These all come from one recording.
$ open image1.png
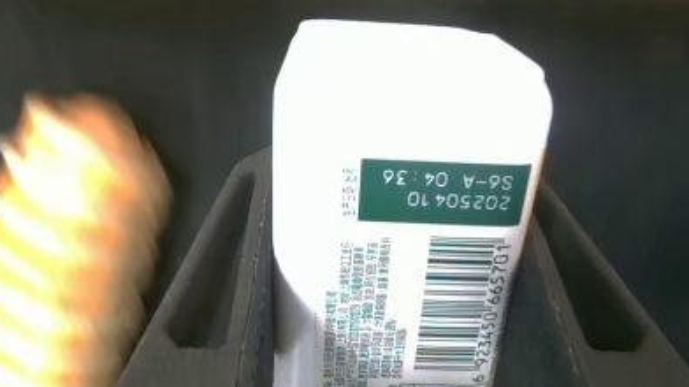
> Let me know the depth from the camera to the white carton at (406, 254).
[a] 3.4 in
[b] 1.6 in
[a] 3.4 in
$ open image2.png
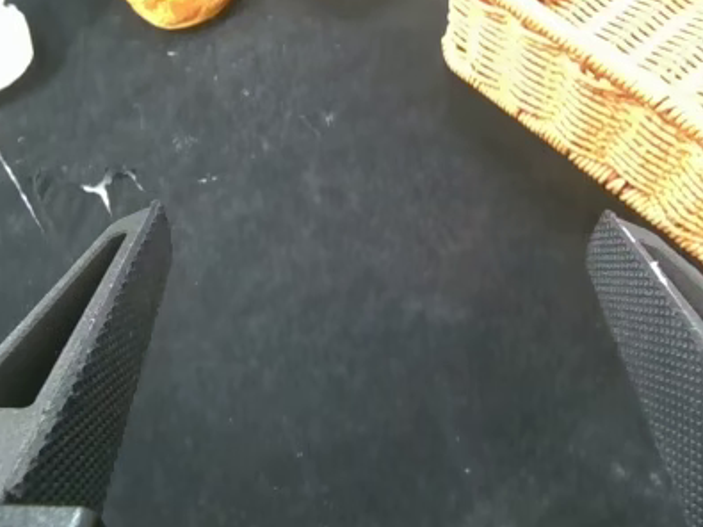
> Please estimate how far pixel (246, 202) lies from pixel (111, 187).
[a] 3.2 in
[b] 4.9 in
[a] 3.2 in
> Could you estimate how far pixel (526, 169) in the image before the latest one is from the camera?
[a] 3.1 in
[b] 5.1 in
[a] 3.1 in
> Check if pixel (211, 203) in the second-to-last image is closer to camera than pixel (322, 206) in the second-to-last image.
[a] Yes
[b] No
[b] No
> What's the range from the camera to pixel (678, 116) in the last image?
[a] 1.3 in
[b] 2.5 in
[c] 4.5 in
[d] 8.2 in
[d] 8.2 in
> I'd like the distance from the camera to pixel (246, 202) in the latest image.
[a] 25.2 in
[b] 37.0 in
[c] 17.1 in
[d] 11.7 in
[d] 11.7 in
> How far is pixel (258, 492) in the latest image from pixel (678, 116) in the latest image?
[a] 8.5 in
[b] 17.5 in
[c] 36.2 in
[a] 8.5 in
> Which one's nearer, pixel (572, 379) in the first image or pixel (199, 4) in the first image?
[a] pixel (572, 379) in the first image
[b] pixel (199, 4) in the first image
[a] pixel (572, 379) in the first image
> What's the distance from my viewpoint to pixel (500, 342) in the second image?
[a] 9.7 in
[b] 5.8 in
[a] 9.7 in
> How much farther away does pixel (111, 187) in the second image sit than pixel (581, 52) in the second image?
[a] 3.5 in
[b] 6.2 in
[a] 3.5 in
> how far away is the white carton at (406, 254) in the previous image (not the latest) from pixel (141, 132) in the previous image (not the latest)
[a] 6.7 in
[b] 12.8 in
[a] 6.7 in
